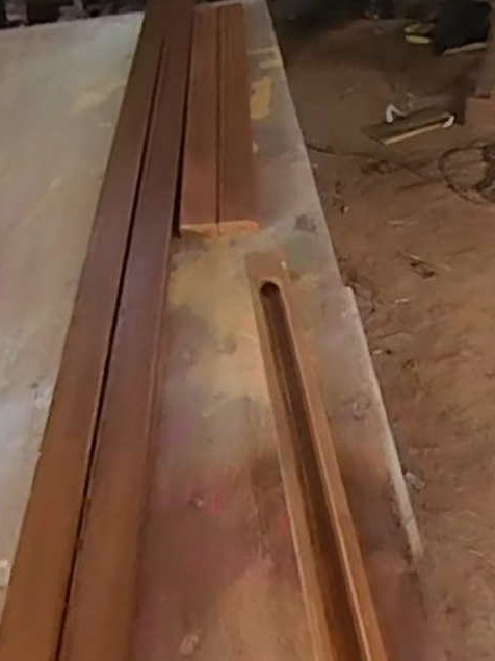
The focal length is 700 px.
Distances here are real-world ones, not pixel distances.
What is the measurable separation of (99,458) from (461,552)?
3.131ft

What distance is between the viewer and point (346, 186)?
2.39 metres

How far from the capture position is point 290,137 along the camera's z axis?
132.3cm

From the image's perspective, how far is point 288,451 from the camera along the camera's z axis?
0.83 m

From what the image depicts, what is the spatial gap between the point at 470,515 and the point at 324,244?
0.79 m

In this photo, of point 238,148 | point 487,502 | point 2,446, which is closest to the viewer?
point 2,446

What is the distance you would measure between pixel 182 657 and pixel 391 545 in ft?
0.79

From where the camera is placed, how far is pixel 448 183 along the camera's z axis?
2.32 metres

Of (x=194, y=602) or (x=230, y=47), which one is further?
(x=230, y=47)

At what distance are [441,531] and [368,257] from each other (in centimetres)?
88.6

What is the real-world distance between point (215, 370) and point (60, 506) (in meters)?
0.27

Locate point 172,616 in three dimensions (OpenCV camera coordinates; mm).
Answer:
(-76, 289, 715)

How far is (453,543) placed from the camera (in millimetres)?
1489

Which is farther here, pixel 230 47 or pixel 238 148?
pixel 230 47

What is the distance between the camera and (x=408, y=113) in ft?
8.66

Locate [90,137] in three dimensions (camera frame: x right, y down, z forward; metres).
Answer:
(-0.311, -0.383, 1.386)

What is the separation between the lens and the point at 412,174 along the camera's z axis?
2.38 m

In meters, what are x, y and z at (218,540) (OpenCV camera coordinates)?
(-0.031, 0.227, 0.764)

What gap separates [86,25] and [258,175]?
0.81 meters

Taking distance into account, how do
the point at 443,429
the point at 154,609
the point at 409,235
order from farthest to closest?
1. the point at 409,235
2. the point at 443,429
3. the point at 154,609

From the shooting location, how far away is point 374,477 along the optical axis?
31.49 inches

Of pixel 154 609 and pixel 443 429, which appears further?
pixel 443 429

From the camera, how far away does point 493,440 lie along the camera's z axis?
1.67 m
